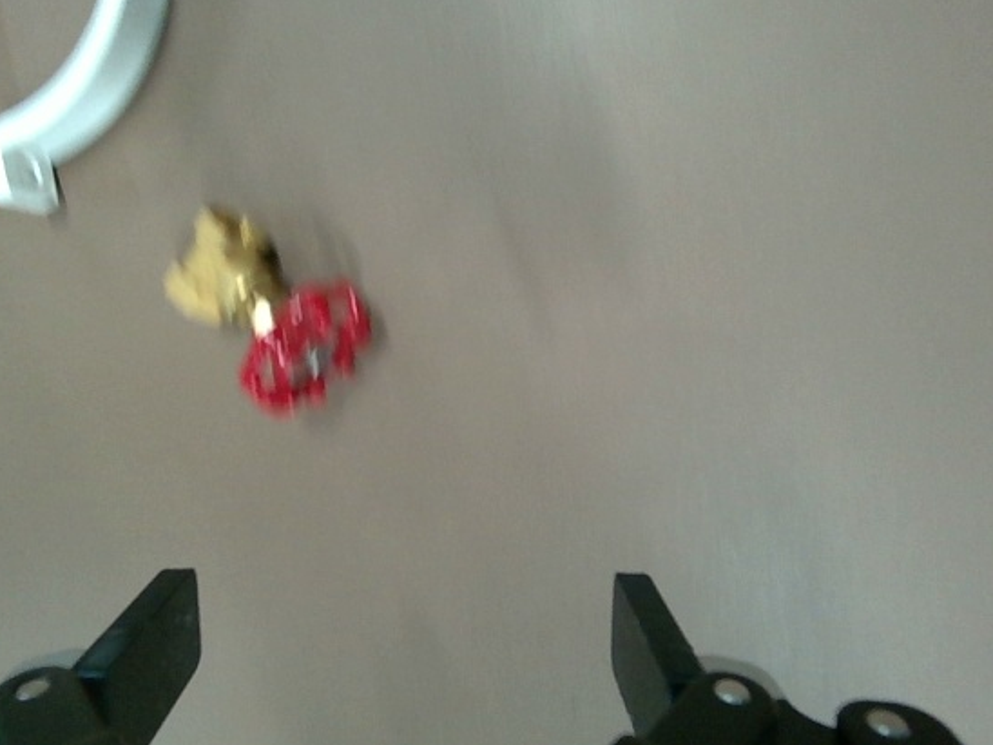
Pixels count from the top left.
In a horizontally flipped copy of this photo, is the red-handled valve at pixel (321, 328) to the right or left of the white curved clamp?

left

To bring the red-handled valve into the middle of the view after focusing on the white curved clamp, should I tell the operator to pan left or right?

right

If a loop walks image rows from top to bottom, which of the white curved clamp or the red-handled valve does it hit last?

the red-handled valve

